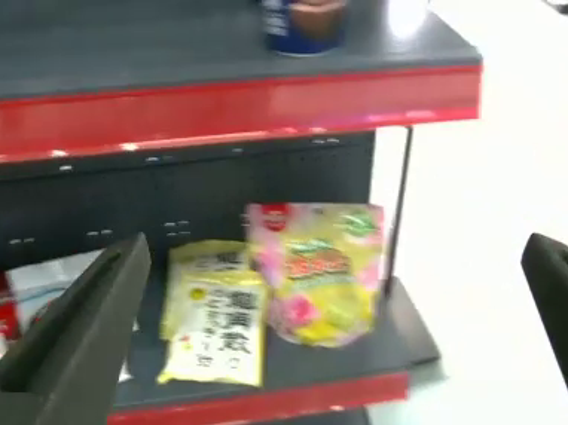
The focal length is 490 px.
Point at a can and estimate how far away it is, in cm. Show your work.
Pixel: (308, 30)
Edges: (265, 27), (345, 27)
Apparent size = 345 − 265 = 80 px
Real size ≈ 5.8 cm
Depth = focal length × real size / apparent size = 490 × 5.8 / 80 = 35.5 cm
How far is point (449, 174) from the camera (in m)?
1.806
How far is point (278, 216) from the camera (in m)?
0.598
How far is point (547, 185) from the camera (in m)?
1.775
